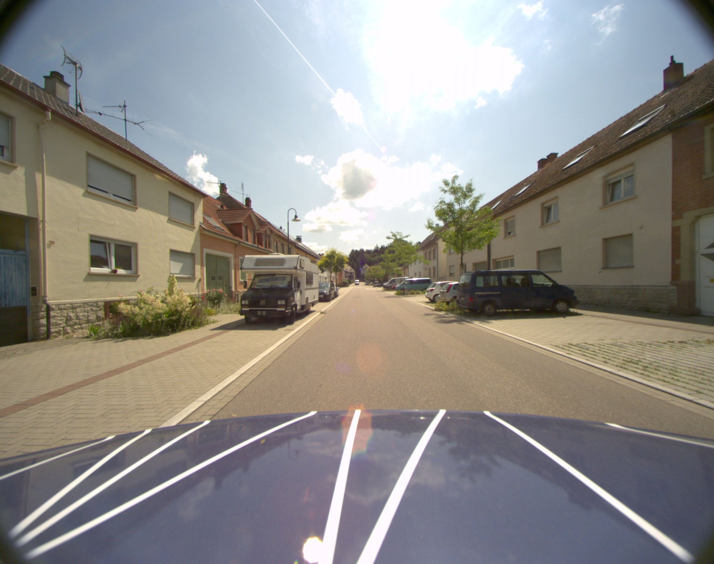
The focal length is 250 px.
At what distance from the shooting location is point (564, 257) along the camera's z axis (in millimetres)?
14728

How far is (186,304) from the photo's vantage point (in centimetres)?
811

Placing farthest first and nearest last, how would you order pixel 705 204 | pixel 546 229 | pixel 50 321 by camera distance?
pixel 546 229 > pixel 705 204 > pixel 50 321

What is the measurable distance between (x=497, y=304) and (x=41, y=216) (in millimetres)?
15686

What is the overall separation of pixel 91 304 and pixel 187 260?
210 inches

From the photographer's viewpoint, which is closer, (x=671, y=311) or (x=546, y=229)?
(x=671, y=311)

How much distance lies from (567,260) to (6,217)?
75.0 ft

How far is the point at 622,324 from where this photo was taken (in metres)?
8.23

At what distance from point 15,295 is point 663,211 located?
72.5ft

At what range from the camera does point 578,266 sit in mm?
13803

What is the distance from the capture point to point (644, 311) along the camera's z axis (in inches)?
414

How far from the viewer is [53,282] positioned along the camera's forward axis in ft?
25.2

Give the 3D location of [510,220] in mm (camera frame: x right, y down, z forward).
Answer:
(12213, -5130, 20126)

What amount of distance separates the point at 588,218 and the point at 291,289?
15.5 metres

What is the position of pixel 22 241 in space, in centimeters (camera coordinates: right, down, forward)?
(-962, -124, 718)

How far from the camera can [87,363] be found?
5.54 metres

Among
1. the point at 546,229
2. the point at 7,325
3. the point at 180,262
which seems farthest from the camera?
the point at 546,229

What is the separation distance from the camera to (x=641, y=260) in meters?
10.7

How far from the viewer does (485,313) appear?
34.4ft

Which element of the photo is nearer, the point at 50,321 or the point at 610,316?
the point at 50,321

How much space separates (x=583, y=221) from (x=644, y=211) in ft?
9.48

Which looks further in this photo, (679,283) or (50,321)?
(679,283)

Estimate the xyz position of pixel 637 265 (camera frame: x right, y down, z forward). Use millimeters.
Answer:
(12094, -833, 10859)
